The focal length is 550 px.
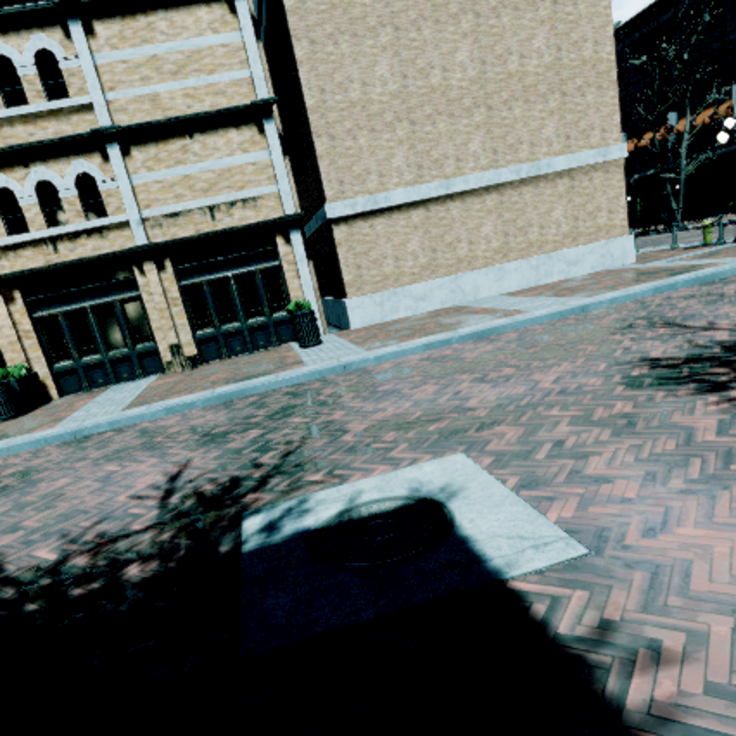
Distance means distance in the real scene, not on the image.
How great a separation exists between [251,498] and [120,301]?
12125 mm

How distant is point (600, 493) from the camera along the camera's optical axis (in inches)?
148

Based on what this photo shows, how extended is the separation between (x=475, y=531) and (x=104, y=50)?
15692 millimetres

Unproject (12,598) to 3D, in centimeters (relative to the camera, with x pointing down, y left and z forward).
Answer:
(177, 270, 401)

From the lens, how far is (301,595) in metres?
3.25

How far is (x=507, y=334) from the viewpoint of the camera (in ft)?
35.5

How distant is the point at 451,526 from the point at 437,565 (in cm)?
50

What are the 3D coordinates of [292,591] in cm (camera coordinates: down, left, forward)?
(140, 47, 330)

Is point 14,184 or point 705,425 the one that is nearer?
point 705,425

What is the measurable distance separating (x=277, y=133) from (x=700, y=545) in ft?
48.8

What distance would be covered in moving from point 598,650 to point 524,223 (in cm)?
1633

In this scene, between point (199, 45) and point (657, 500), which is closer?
point (657, 500)

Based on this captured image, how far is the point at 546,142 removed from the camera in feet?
56.1

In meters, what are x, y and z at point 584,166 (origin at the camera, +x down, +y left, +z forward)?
(-5.92, -6.52, 17.43)

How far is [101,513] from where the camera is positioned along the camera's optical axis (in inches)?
216

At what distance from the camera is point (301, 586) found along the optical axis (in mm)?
3344

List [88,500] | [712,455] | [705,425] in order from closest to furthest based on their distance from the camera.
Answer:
[712,455]
[705,425]
[88,500]

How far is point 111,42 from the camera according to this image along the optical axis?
1445 centimetres

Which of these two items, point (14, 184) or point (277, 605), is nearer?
point (277, 605)

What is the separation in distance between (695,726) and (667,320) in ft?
26.8

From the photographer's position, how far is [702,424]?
459 cm

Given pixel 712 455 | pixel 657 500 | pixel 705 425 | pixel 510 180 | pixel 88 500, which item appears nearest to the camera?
pixel 657 500

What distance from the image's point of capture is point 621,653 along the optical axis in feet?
7.54
